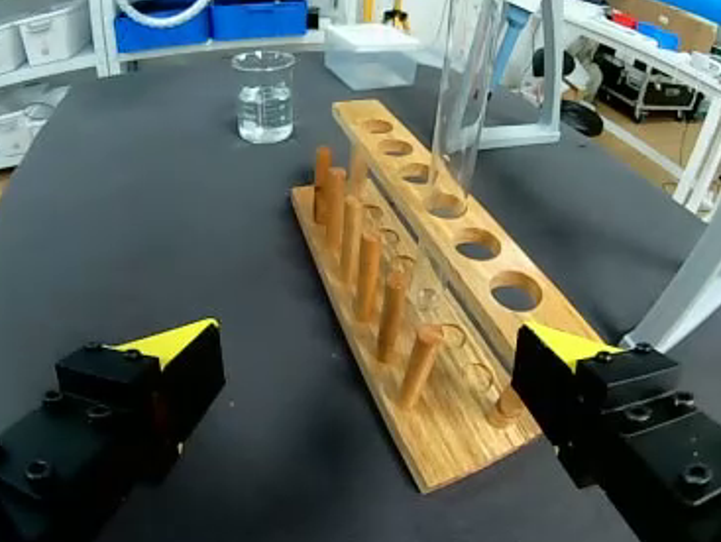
The depth of the tube at [462, 57] is 138 mm.
Comparing the surface at [362, 440] with the surface at [221, 26], the nearer to the camera is the surface at [362, 440].
The surface at [319, 364] sits 229 mm from the camera.
Depth comparison of the surface at [32, 187] and the surface at [615, 101]: the farther is the surface at [615, 101].
In camera coordinates, the surface at [317, 381] has a depth of 220 mm.
